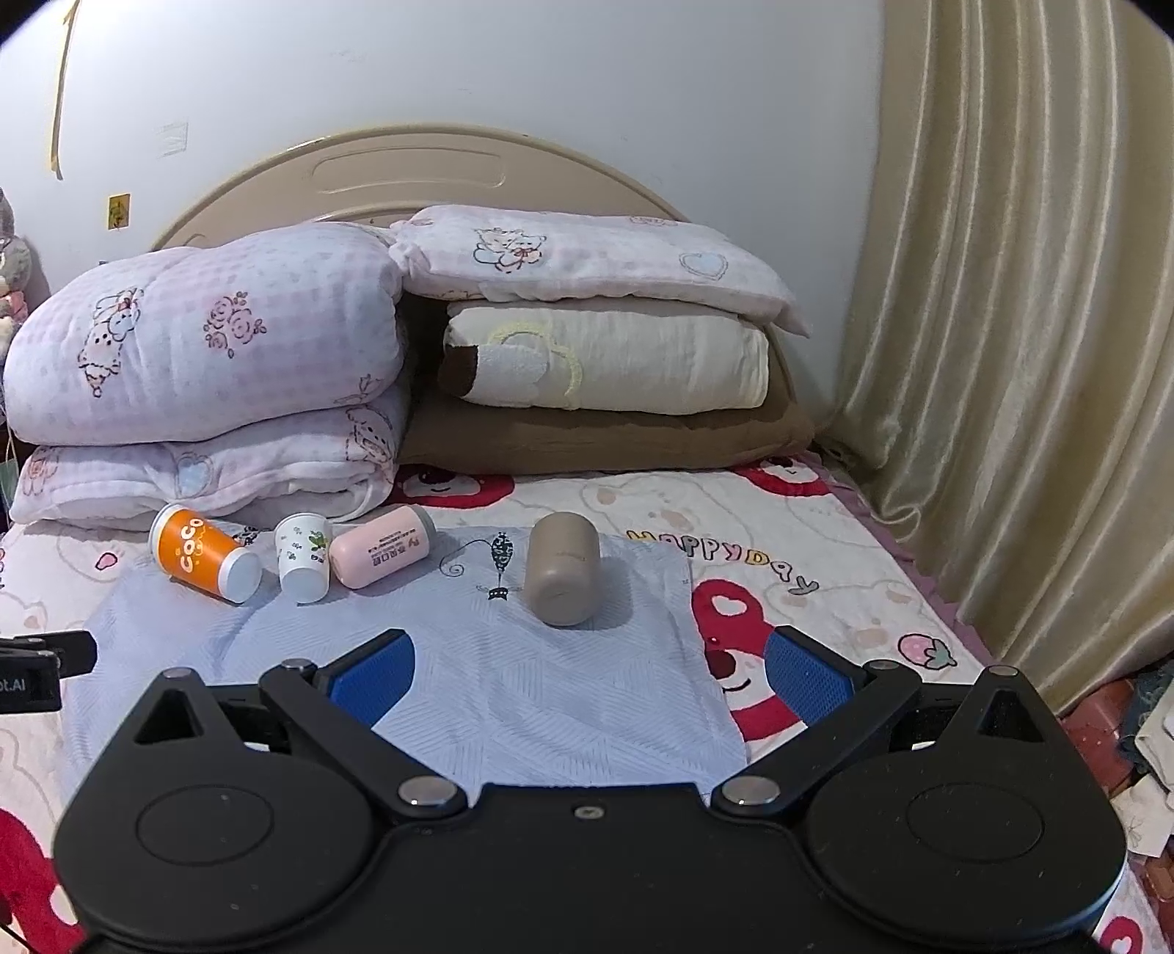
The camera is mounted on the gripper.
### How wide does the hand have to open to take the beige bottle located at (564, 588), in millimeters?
72mm

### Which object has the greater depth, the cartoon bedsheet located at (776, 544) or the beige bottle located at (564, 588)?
The cartoon bedsheet

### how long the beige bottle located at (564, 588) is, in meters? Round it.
0.12m

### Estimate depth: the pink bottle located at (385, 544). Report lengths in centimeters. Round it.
54cm

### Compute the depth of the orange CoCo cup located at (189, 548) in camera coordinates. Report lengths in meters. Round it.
0.47m

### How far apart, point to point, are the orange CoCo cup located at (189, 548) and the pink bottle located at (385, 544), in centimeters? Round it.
23cm

